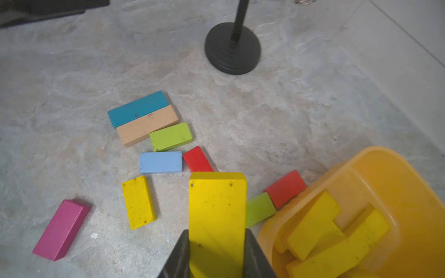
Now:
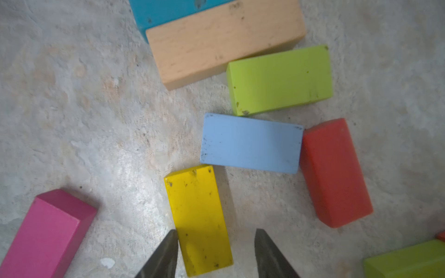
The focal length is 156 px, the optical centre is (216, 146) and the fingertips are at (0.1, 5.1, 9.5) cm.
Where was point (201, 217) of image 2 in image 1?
[138, 199]
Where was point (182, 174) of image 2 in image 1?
[129, 180]
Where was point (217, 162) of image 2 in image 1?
[146, 171]
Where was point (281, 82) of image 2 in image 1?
[170, 136]
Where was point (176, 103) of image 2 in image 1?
[130, 152]
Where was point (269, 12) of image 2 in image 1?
[163, 115]
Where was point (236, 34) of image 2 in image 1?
[151, 123]
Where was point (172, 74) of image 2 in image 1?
[126, 140]
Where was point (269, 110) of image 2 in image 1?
[169, 147]
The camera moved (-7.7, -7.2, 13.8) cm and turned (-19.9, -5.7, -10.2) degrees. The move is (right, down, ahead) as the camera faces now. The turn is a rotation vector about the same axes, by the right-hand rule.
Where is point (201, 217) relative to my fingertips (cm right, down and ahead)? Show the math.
In image 1: (138, 199)
Lens distortion: small
Corrected for the turn = (138, 199) rotated by (19.9, 5.7, 10.2) degrees = (156, 130)
Disparity in y = 130 - 217 = -87 px
Pixels from centre = 130 - 146 = -16 px
Depth = (focal length × move down - pixels from centre × move ahead) / disparity = (156 × (-7.2) - (-16) × 13.8) / (-87) = (-1123.2 - (-220.8)) / (-87) = -902.4 / (-87) = 10.4 cm
Right of the camera ≈ -1.0 cm
Down from the camera ≈ 4.4 cm
Offset = (right, down, depth) - fingertips = (-1.0, 4.4, 10.4) - (0.1, 5.1, 9.5) = (-1.1, -0.7, 0.9) cm
Between the fingers? maybe
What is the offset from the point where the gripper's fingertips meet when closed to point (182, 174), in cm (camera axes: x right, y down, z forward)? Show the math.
In image 1: (129, 180)
Lens distortion: small
Corrected for the turn = (129, 180) rotated by (19.9, 5.7, 10.2) degrees = (149, 111)
Disparity in y = 111 - 174 = -63 px
Pixels from centre = 111 - 146 = -35 px
Depth = (focal length × move down - pixels from centre × move ahead) / disparity = (156 × (-7.2) - (-35) × 13.8) / (-63) = (-1123.2 - (-483)) / (-63) = -640.2 / (-63) = 10.2 cm
Right of the camera = (x - centre x) × depth / focal length = (182 - 216) × 10.2 / 156 = -2.2 cm
Down from the camera = (y - centre y) × depth / focal length = (174 - 146) × 10.2 / 156 = 1.8 cm
Offset = (right, down, depth) - fingertips = (-2.2, 1.8, 10.2) - (0.1, 5.1, 9.5) = (-2.3, -3.3, 0.7) cm
Between the fingers? no
